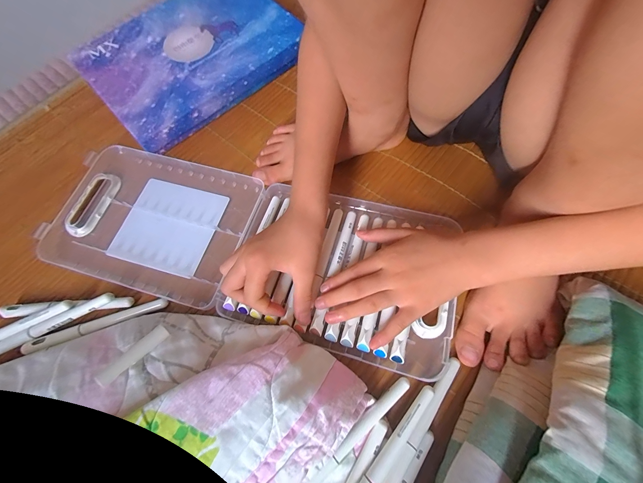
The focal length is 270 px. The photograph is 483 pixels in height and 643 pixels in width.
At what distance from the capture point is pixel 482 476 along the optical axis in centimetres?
17.1

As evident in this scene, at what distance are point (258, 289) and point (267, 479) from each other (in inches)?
4.98

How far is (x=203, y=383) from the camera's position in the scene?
0.644 ft

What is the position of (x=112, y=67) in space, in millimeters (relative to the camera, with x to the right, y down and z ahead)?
(-274, -227, 359)

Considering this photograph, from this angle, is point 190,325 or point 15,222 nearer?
point 190,325

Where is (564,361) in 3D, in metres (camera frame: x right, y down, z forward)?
(0.171, 0.084, 0.192)

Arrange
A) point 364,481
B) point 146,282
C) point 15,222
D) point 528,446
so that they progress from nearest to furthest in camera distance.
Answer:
1. point 528,446
2. point 364,481
3. point 146,282
4. point 15,222

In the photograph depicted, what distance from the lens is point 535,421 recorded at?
0.607 feet

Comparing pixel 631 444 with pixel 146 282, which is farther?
pixel 146 282

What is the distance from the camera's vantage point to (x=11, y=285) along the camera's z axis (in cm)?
30.3

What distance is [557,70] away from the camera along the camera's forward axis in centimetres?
15.0

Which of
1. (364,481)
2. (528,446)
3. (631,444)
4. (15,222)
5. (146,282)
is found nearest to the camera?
(631,444)

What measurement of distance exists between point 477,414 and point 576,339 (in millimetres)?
91

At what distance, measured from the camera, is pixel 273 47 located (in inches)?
14.33

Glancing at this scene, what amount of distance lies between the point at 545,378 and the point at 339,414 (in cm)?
16.2

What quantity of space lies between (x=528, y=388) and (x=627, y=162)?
0.552 feet

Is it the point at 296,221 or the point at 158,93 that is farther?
the point at 158,93

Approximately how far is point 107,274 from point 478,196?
1.383 feet

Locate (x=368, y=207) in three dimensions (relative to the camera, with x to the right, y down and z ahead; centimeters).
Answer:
(5.3, -3.9, 31.1)

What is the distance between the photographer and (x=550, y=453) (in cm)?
15.4

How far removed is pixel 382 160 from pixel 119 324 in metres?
0.335

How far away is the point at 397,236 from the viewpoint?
10.17 inches

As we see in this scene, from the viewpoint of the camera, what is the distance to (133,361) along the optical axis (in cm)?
21.8
